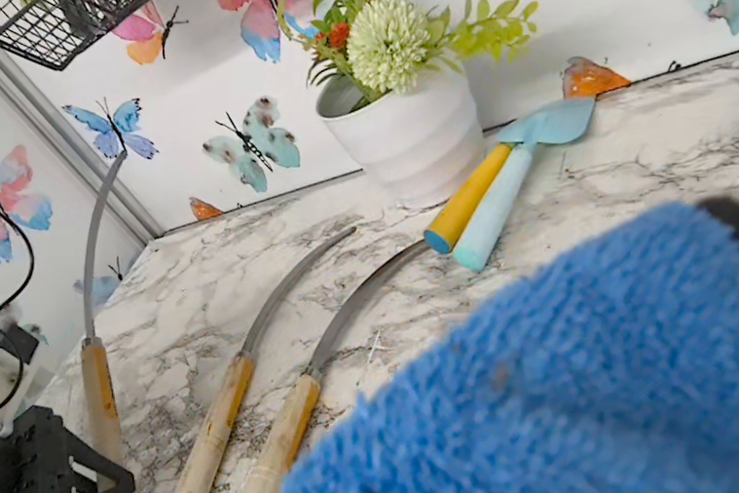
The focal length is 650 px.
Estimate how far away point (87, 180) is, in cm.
93.2
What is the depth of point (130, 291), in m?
0.86
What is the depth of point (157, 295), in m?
0.80
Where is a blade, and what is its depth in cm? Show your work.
Pixel: (250, 342)
Endpoints: (241, 348), (336, 233)
Size in pixels = √((336 - 241)² + (348 - 233)²) = 149 px
Physical size ≈ 13.8 cm
Distance = focal length · physical size / size in pixels = 650 · 13.8 / 149 = 60.2 cm
